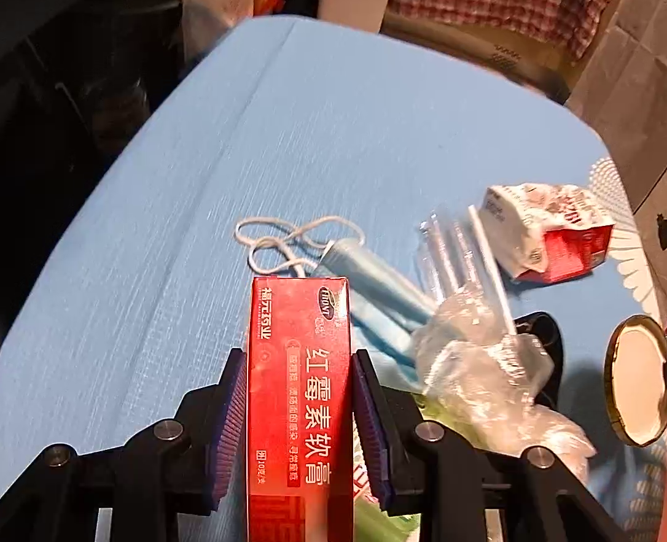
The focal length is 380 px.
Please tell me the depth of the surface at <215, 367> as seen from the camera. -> About 0.173 metres.
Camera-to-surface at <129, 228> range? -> About 0.200 metres.
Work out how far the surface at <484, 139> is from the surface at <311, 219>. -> About 0.190 metres.
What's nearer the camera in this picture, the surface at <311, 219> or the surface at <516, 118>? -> The surface at <311, 219>.
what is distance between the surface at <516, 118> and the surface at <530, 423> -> About 0.319 metres.
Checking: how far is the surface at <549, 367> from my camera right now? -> About 0.145 metres.
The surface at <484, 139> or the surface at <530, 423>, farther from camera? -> The surface at <484, 139>.
